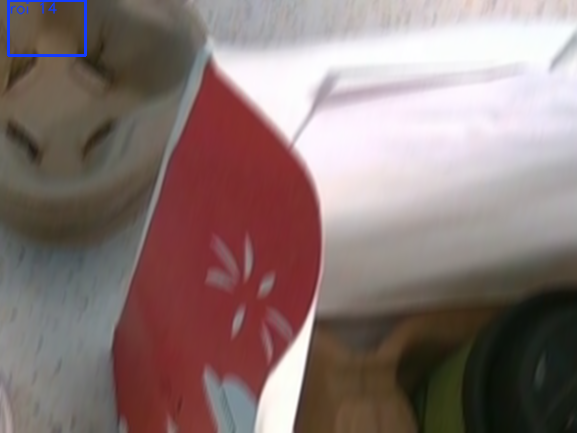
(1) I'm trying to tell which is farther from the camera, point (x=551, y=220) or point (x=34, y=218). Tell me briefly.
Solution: Point (x=34, y=218), it's more distant.
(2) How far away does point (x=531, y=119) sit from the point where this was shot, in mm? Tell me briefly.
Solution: Estimated at 134 millimeters.
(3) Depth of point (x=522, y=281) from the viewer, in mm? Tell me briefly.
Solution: Close to 294 millimeters.
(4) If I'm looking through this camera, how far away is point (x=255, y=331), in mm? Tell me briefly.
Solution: It's about 93 millimeters away.
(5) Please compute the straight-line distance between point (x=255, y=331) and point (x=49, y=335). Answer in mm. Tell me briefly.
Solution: Straight line: 255 millimeters.
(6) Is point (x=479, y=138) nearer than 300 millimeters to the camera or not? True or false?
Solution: True
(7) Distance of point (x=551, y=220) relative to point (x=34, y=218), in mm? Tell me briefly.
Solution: It's about 174 millimeters.
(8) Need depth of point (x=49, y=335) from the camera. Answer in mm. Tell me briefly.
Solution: Maybe 323 millimeters.
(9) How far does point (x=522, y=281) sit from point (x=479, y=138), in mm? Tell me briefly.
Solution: roughly 172 millimeters
